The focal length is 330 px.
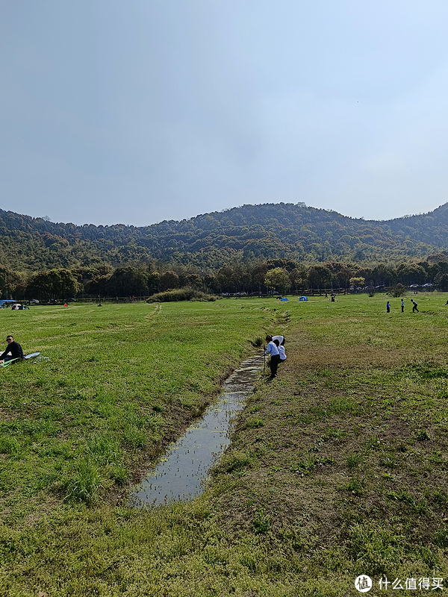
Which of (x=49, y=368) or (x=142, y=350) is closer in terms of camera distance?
(x=49, y=368)

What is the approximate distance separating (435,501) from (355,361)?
1293 centimetres

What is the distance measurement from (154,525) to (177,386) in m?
9.68

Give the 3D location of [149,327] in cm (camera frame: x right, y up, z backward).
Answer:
(-872, -337, -3906)

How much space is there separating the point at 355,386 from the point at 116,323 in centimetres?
3361

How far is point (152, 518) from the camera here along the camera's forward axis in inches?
302

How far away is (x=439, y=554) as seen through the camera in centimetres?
570

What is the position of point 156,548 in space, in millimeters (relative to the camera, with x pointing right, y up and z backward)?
(-1333, -4940, -6562)

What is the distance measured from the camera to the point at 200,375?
1931 centimetres

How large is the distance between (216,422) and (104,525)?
7.31 m

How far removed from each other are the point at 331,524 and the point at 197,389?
1139cm

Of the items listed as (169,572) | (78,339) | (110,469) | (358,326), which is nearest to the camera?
(169,572)

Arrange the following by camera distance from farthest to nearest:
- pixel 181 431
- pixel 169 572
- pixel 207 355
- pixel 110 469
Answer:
pixel 207 355, pixel 181 431, pixel 110 469, pixel 169 572

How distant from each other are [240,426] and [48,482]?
6.93m

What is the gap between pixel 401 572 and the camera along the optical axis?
17.9 ft

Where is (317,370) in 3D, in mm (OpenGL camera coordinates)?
(5205, -4003, -18484)

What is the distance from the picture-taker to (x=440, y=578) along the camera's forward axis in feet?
17.3

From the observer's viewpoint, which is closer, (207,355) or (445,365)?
(445,365)

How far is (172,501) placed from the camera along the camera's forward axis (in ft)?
28.3

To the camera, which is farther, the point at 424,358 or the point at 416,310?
the point at 416,310

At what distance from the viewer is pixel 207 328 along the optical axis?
1414 inches

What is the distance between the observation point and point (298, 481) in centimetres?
837

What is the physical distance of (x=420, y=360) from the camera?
60.3ft
